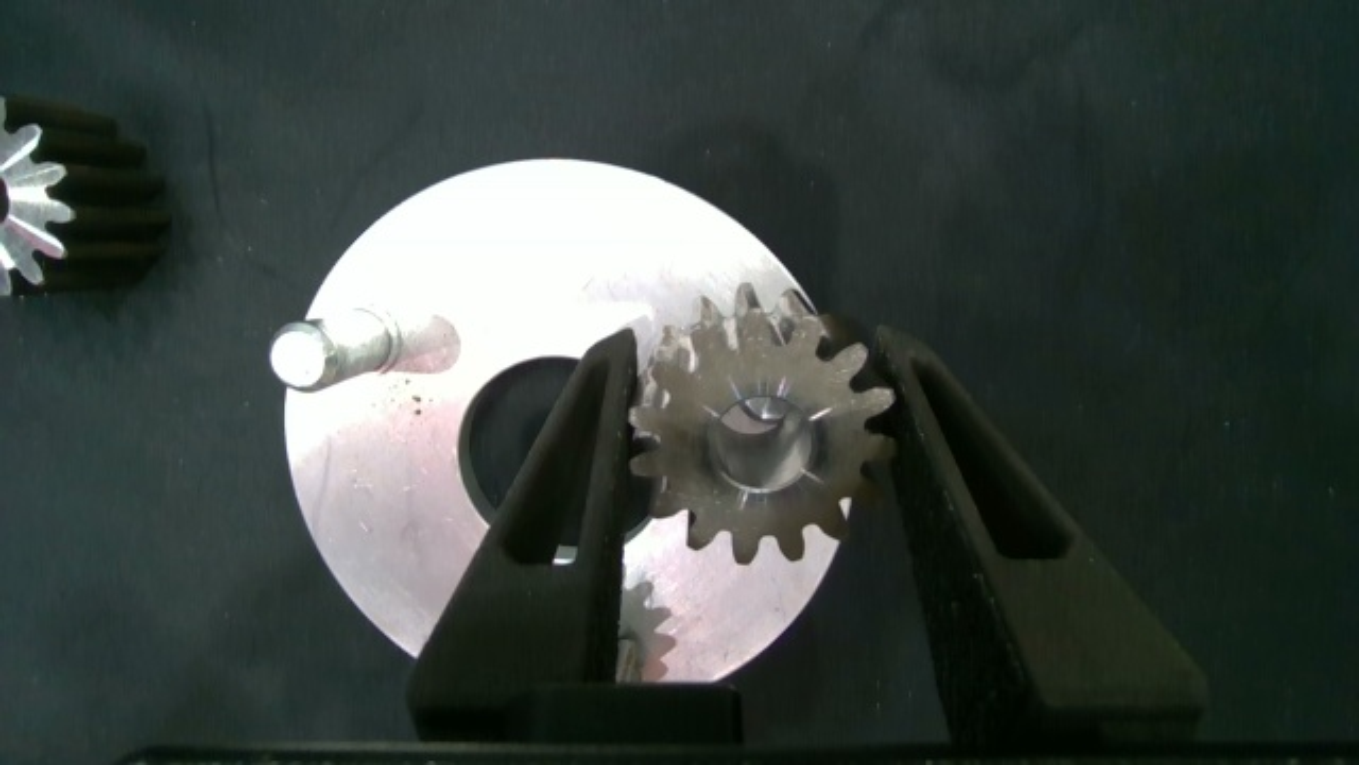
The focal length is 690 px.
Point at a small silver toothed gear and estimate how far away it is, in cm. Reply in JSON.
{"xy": [752, 413], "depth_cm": 10.8}
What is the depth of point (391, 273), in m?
0.156
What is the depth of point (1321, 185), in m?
0.145
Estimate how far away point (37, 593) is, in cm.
18.9
